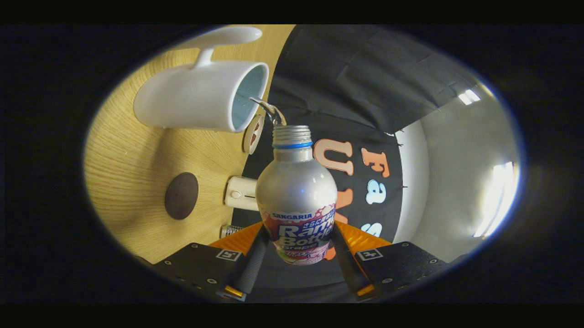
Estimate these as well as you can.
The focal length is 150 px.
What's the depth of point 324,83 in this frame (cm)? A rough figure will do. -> 66
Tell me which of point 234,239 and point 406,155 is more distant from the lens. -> point 406,155
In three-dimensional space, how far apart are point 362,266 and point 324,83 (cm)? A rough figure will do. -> 85
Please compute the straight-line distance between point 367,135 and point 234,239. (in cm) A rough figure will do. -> 105
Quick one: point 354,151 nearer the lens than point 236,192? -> no
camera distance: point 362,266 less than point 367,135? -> yes
